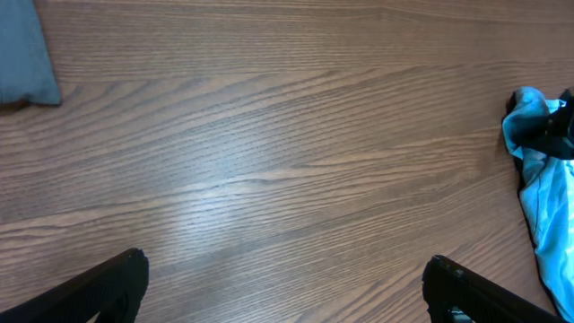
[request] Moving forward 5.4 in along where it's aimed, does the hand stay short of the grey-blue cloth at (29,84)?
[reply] Yes
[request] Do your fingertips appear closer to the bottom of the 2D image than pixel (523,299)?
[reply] No
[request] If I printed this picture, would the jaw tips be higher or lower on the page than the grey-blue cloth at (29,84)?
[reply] Lower
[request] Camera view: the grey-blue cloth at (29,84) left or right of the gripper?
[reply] Left
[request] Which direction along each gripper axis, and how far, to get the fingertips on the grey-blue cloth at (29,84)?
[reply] 8.6 in left / 0.9 in up / 6.9 in forward
